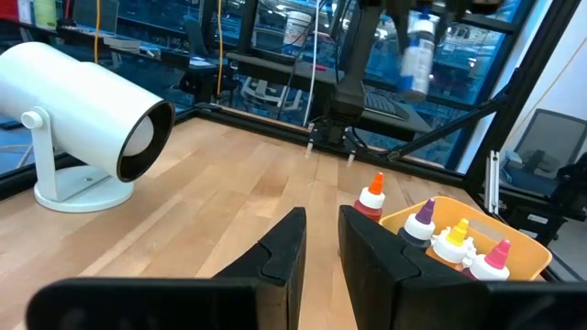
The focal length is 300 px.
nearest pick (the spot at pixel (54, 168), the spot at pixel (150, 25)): the spot at pixel (54, 168)
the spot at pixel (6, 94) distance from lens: 29.4 cm
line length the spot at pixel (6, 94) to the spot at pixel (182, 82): 209.7 cm
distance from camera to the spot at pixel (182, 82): 222.9 cm
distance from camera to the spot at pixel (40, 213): 32.7 cm
